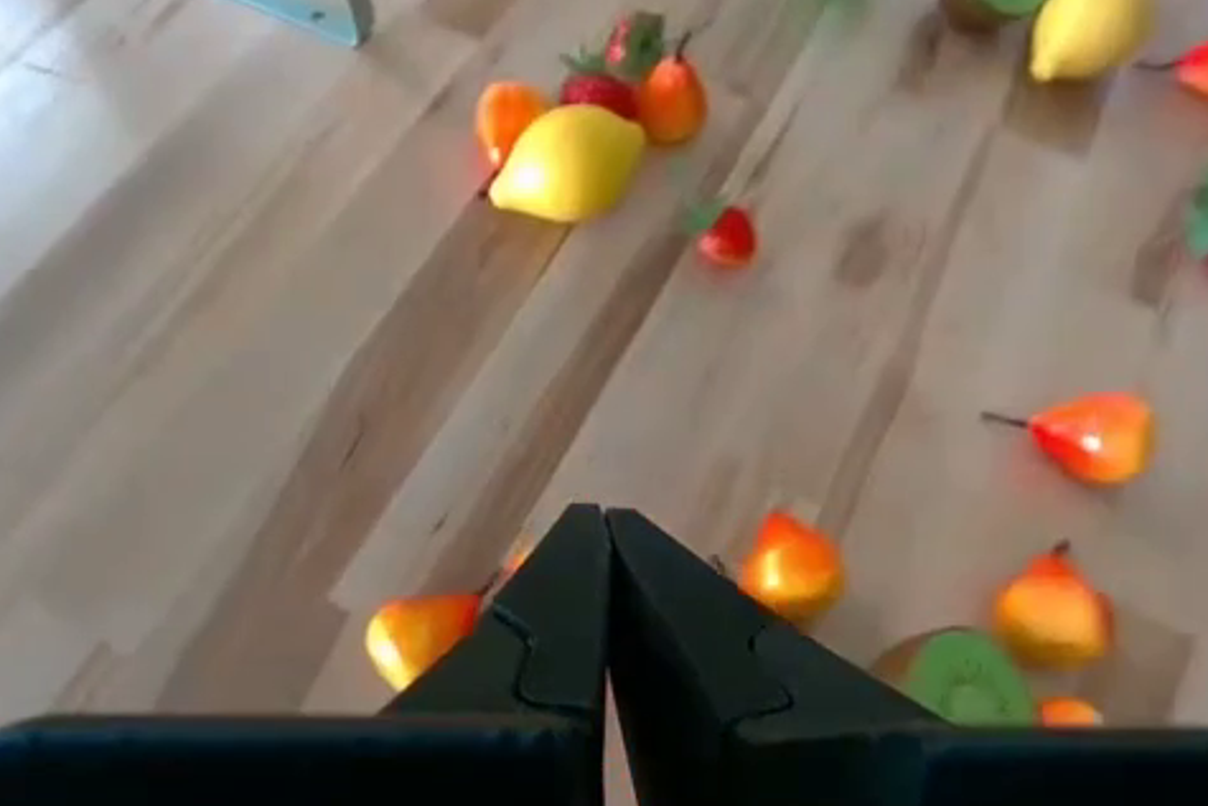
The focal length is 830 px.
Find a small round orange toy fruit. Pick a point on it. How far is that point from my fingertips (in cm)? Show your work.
Where the fingertips would meet: at (594, 552), depth ≈ 11.0 cm
Small round orange toy fruit: at (509, 108), depth ≈ 32.9 cm
Ahead = object depth - fingertip depth = 32.9 - 11.0 = 21.9 cm
Right of the fingertips ≈ -1.4 cm
Down from the fingertips ≈ -14.0 cm
Straight-line distance = sqrt(ahead^2 + right^2 + down^2) = sqrt(21.9^2 + (-1.4)^2 + (-14.0)^2) = 26.0 cm
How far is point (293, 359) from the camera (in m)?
0.308
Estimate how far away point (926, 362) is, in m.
0.311
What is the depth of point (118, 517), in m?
0.280
